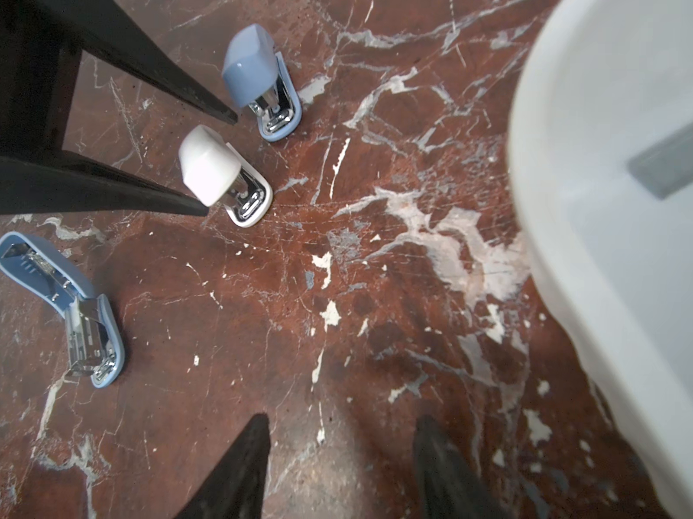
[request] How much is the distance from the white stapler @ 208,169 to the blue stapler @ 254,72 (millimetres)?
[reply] That's roughly 50 mm.
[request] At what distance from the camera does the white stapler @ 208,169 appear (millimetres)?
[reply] 135 mm.
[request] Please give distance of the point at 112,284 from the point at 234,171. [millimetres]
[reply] 142 mm
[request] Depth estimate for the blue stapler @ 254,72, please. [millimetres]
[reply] 142 mm.
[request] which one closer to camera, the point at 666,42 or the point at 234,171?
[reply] The point at 666,42 is the nearer one.
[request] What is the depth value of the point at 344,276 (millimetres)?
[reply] Its depth is about 135 mm.
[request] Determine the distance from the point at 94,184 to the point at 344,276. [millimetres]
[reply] About 108 mm apart.
